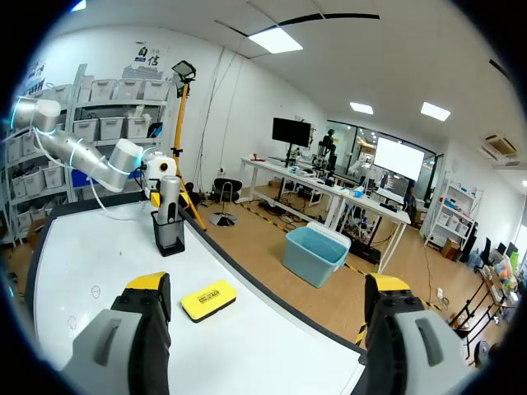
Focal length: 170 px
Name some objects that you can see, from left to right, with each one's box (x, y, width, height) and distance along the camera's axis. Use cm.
white storage box: [127, 117, 23, 21], 131.2 cm
white storage box: [144, 80, 25, 21], 124.3 cm
black mesh pen holder: [151, 211, 34, 46], 37.3 cm
yellow whiteboard eraser: [181, 280, 55, 43], 25.2 cm
black monitor: [272, 118, 38, 28], 230.6 cm
blue plastic storage bin: [282, 227, 66, 61], 133.8 cm
white desk: [332, 190, 79, 82], 128.4 cm
white projection screen: [374, 137, 50, 43], 145.1 cm

